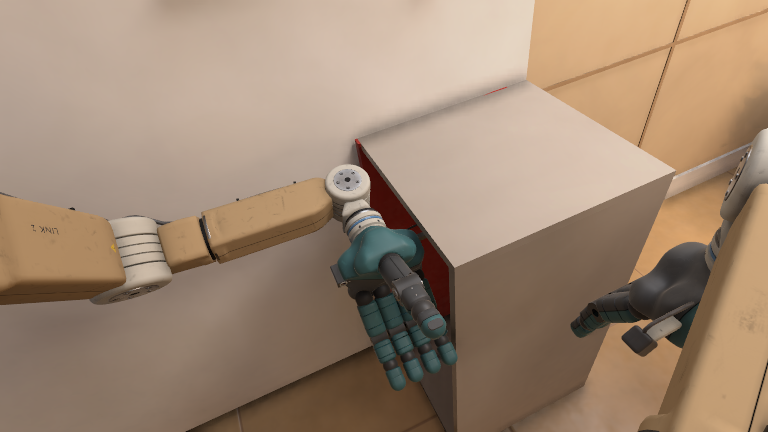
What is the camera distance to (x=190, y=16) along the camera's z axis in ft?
1.83

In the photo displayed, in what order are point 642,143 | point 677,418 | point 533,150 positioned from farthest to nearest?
point 642,143 → point 533,150 → point 677,418

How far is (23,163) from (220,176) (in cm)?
25.2

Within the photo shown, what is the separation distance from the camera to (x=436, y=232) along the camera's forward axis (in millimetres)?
586

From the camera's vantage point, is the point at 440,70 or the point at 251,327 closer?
the point at 440,70

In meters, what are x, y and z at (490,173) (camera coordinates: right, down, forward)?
(0.162, -0.065, 0.661)

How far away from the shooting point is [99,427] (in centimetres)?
96.2

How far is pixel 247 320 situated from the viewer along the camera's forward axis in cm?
94.6

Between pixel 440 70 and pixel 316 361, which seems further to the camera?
pixel 316 361

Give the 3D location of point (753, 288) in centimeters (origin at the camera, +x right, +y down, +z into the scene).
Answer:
(20.4, 4.0, 24.0)

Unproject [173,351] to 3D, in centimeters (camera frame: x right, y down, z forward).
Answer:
(-44.2, 28.5, 91.2)

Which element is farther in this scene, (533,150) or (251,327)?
(251,327)

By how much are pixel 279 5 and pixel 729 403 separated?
0.62 m

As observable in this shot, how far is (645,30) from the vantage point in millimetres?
987

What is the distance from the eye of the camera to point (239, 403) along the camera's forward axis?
112.3cm

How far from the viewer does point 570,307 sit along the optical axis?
756mm

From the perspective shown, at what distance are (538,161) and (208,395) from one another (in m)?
0.92

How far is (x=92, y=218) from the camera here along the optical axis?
0.49 metres

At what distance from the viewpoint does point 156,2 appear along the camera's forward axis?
536 mm

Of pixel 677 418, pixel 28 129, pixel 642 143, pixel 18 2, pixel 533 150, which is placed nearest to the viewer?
pixel 677 418

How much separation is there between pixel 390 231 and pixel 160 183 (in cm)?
37.4

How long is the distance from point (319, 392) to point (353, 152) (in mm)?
698

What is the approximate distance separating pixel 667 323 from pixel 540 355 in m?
0.50
